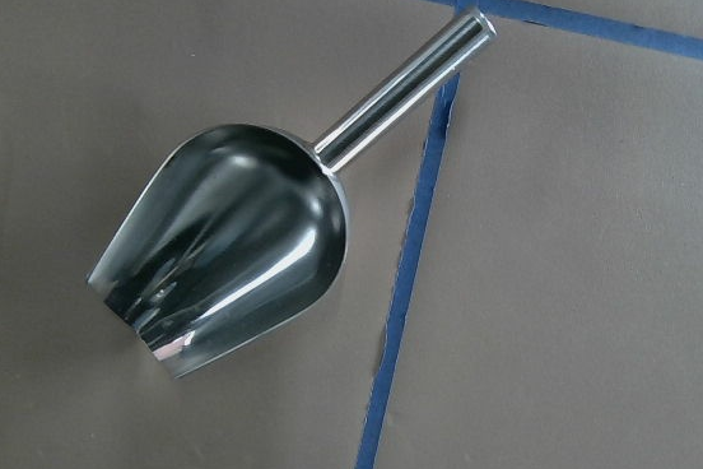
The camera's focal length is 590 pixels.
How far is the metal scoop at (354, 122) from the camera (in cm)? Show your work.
Physical span ≈ 23.2 cm
Opposite edges: (135, 329), (474, 9)
Span in the image = √((474 − 135)² + (329 − 9)²) = 466 px
Distance from the camera = focal length × physical span ÷ span in the image = 590 × 23.2 ÷ 466 = 29.4 cm
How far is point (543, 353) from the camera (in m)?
0.331
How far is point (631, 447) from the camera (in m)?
0.338
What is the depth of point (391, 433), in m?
0.338
